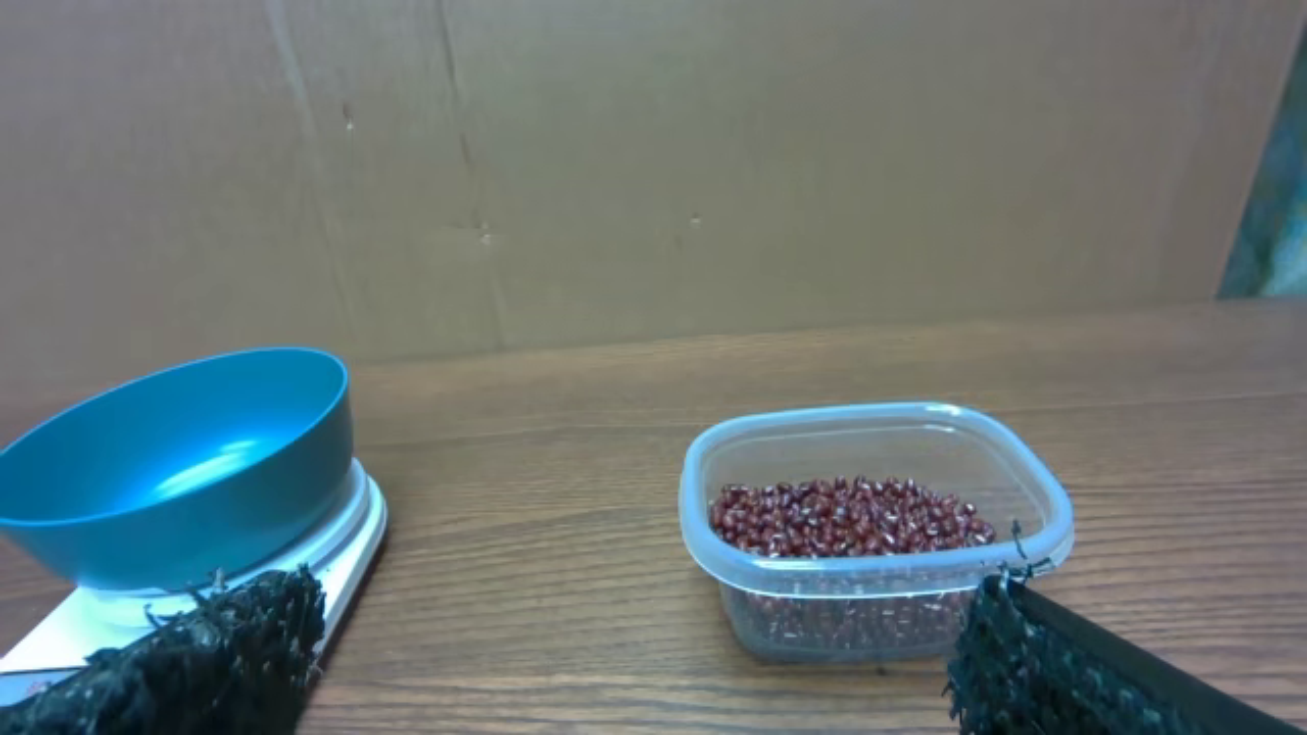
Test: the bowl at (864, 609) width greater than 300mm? No
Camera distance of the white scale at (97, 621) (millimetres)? Around 329mm.
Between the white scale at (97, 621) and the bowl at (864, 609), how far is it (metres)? Roughly 0.369m.
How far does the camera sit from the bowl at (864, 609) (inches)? Somewhere near 10.4in.
